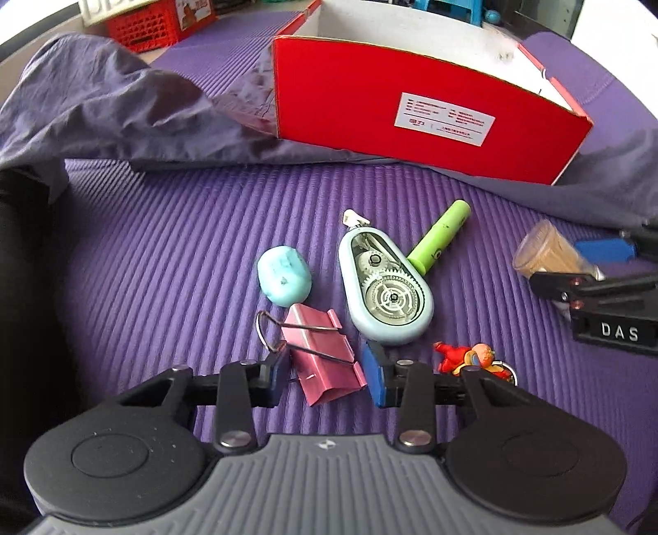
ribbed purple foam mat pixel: (172, 255)
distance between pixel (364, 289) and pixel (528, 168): 20.7 cm
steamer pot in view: false
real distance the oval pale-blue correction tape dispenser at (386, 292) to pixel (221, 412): 13.0 cm
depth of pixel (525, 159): 22.5 cm
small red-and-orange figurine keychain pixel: (469, 358)
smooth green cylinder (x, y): (440, 238)
